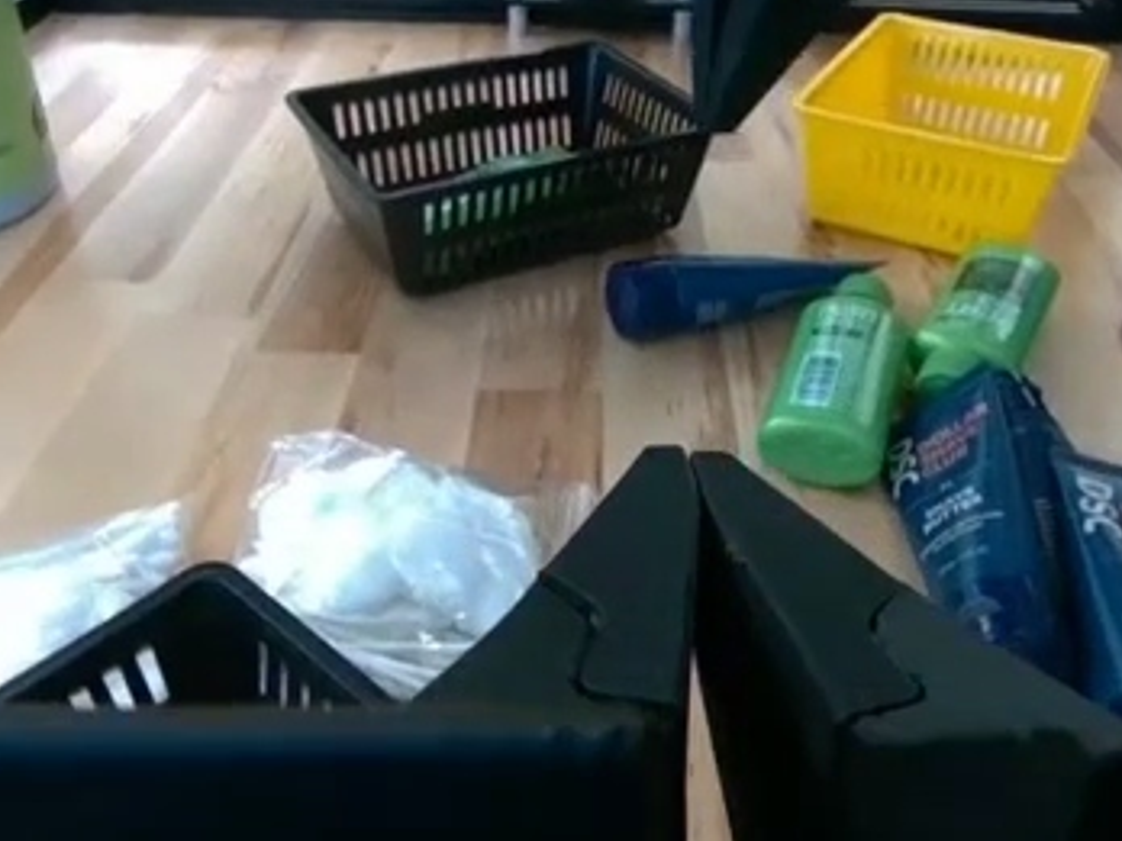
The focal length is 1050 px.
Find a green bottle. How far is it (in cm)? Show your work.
Pixel: (839, 375)
Edge pixels: (784, 367), (897, 392)
Apparent size = √((897 − 784)² + (392 − 367)²) = 116 px
Physical size ≈ 3.6 cm
Distance from the camera = focal length × physical size / apparent size = 1050 × 3.6 / 116 = 32.6 cm
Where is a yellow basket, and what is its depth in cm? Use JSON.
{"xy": [920, 162], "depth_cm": 42.7}
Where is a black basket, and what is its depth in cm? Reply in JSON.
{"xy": [440, 136], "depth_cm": 47.5}
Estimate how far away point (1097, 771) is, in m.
0.035
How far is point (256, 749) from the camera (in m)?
0.034
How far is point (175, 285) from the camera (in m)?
0.413
